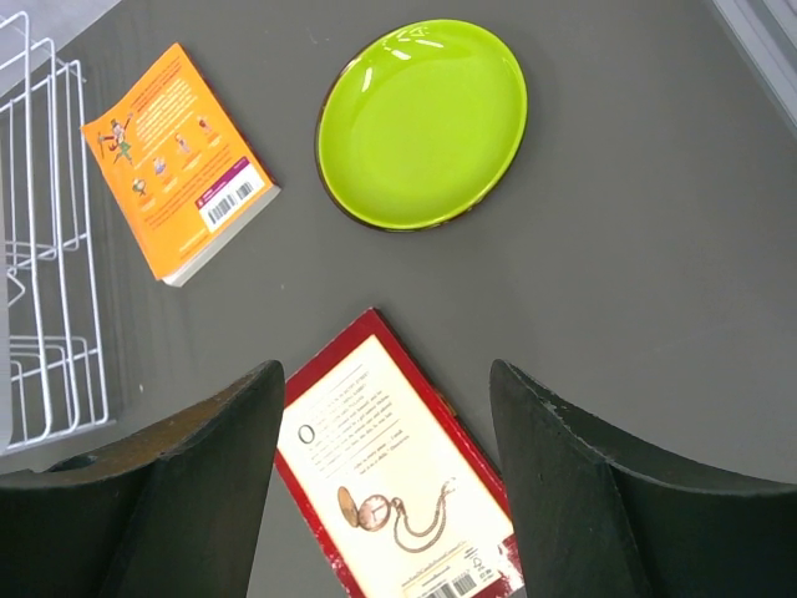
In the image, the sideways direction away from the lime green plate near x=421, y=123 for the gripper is left.
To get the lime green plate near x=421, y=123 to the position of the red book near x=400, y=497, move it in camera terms 15 mm to the left, 257 mm down and 30 mm back.
